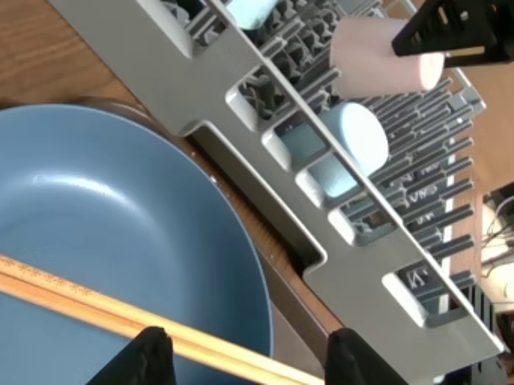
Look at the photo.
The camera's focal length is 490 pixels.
Question: I want to know how far the plate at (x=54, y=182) is from the camera. (in m) Format: JSON
Answer: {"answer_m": 0.277}

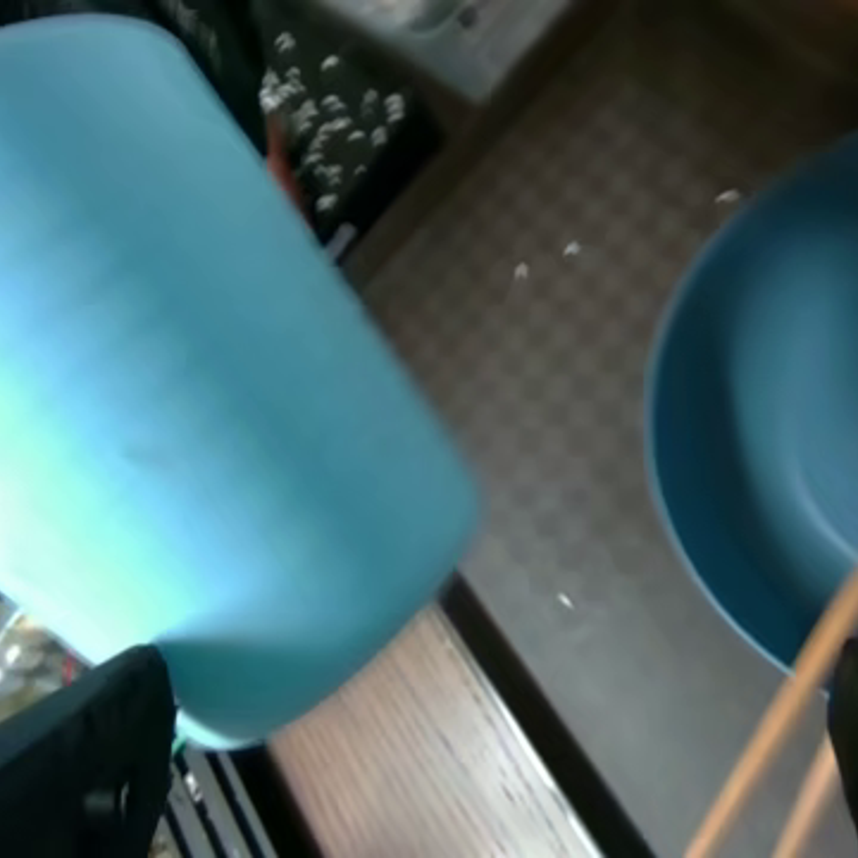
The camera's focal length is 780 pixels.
Question: I want to know how far the light-blue cup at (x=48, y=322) is from the camera. (in m) Format: JSON
Answer: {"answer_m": 0.083}

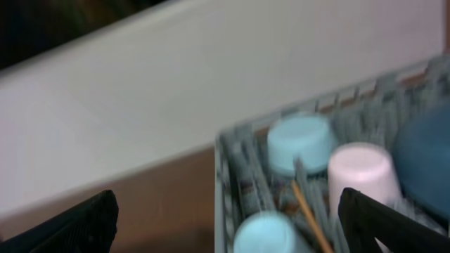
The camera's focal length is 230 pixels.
Question: I want to know how far the light-blue cup at (x=300, y=136) is from the camera. (in m) Format: JSON
Answer: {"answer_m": 0.335}

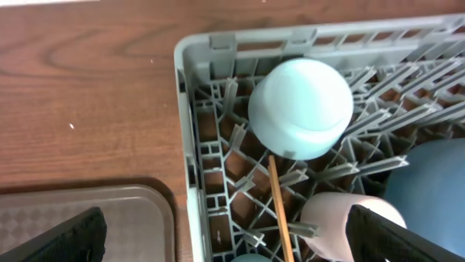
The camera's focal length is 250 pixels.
Question: I want to know how far the light-blue cup at (x=427, y=185) is from the camera. (in m) Format: JSON
Answer: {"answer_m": 0.239}

